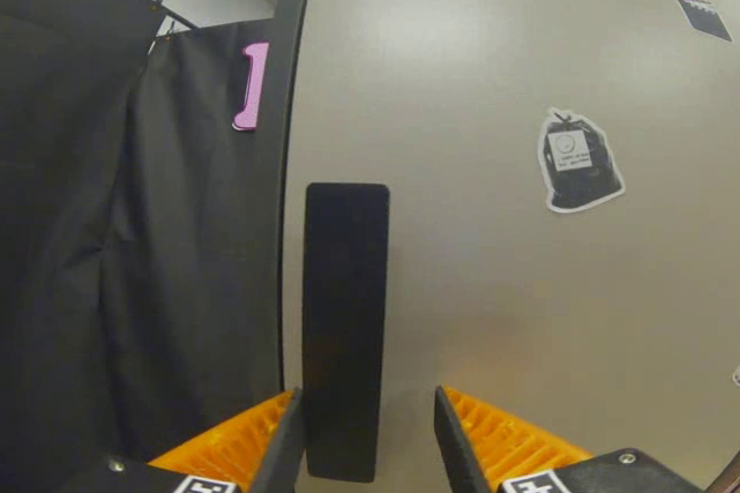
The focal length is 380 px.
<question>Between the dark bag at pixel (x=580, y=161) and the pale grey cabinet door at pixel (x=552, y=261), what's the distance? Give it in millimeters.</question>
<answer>About 54 millimeters</answer>
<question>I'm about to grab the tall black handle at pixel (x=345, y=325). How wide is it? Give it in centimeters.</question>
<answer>About 3.0 centimeters</answer>
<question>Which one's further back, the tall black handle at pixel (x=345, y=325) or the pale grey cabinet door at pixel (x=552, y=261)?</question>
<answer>The pale grey cabinet door</answer>
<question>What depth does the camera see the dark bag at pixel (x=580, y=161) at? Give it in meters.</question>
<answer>About 0.151 meters</answer>
